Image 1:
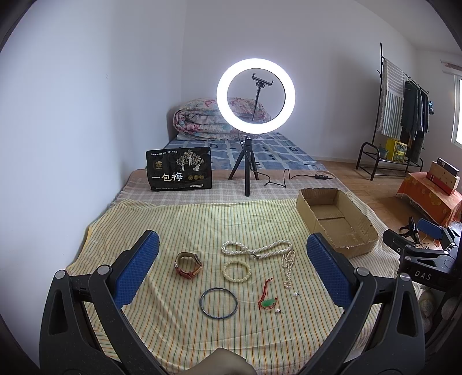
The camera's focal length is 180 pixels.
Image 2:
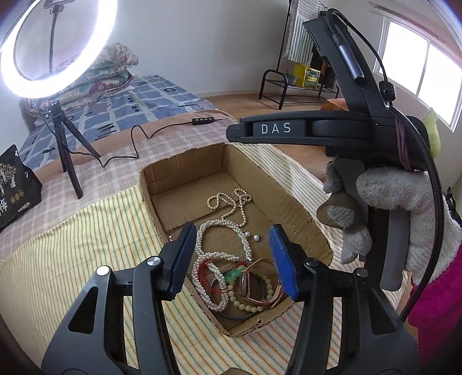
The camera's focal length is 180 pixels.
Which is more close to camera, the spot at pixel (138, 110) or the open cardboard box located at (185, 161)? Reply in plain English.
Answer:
The open cardboard box located at (185, 161).
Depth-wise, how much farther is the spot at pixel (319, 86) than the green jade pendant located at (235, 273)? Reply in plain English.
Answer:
Looks like 1.800 m.
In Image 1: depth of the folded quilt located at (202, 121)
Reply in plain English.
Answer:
It's 1.249 m away.
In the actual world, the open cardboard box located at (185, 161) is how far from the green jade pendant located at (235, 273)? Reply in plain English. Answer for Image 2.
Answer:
roughly 0.191 m
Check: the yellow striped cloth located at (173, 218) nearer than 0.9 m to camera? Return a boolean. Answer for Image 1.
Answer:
True
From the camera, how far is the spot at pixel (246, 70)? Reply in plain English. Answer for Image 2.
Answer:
It's 1.702 m away.
